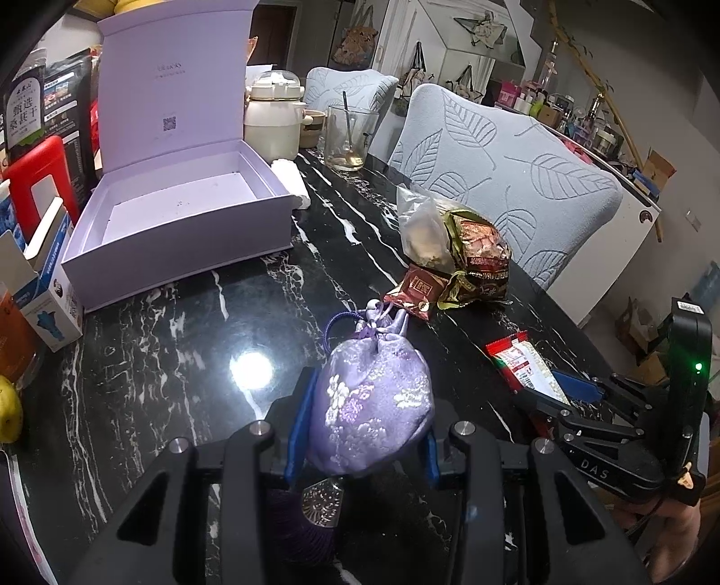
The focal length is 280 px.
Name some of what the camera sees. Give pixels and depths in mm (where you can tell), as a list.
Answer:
- purple embroidered pouch (371, 401): 77 mm
- spoon (349, 137): 389 mm
- grey leaf-pattern chair (509, 180): 383 mm
- open lavender box (180, 216)
- black marble table (180, 360): 162 mm
- cream pot (272, 119): 330 mm

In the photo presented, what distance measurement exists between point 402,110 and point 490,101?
1070mm

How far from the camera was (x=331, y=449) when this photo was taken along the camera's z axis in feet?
0.245

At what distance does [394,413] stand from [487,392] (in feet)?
0.507

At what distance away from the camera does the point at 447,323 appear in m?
0.235

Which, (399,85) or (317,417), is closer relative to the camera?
(317,417)

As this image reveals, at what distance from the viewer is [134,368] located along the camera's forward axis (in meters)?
0.146

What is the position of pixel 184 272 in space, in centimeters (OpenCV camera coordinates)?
(-15.4, -2.8, 20.9)

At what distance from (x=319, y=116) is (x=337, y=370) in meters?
0.543

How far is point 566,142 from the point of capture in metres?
0.940

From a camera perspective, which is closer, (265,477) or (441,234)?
(265,477)

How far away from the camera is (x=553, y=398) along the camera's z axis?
156 millimetres

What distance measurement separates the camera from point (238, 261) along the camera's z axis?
0.779 feet

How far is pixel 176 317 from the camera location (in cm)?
18.4

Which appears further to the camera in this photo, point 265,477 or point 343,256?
point 343,256

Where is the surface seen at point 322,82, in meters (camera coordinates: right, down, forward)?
(-0.118, -0.736, 0.691)

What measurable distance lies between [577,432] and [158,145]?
535 mm

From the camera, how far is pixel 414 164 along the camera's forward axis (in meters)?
0.502
